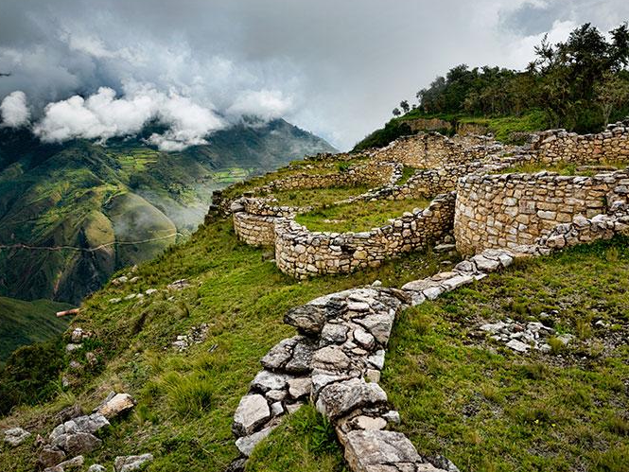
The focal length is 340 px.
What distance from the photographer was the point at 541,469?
12.1 ft

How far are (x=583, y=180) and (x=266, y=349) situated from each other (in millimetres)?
10127

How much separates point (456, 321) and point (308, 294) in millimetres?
5287

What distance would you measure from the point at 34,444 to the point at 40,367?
6.00 metres

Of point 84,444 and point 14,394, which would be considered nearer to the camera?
point 84,444

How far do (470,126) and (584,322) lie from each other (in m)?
68.1

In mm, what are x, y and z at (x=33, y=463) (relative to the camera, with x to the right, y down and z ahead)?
(-5266, 4298, 6675)

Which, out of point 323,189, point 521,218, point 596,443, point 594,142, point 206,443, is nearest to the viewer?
point 596,443

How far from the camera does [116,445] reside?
21.1ft

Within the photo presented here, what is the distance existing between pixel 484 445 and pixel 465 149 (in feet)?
81.9

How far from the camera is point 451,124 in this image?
75337mm

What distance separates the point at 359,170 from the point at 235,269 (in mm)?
13989

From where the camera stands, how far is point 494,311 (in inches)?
279

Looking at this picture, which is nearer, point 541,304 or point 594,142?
point 541,304

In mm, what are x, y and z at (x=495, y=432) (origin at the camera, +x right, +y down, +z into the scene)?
(2350, 2551, 4240)

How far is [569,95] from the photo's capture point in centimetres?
3810

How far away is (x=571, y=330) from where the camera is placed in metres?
6.16

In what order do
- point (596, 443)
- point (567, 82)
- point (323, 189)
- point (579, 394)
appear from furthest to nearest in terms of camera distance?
point (567, 82) > point (323, 189) > point (579, 394) > point (596, 443)

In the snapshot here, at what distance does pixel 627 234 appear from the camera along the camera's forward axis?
844cm

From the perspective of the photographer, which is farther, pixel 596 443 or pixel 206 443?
pixel 206 443

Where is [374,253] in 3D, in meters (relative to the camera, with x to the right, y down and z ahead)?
(2.25, 0.67, 12.52)

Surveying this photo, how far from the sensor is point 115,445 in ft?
21.1

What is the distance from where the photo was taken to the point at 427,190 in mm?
17866
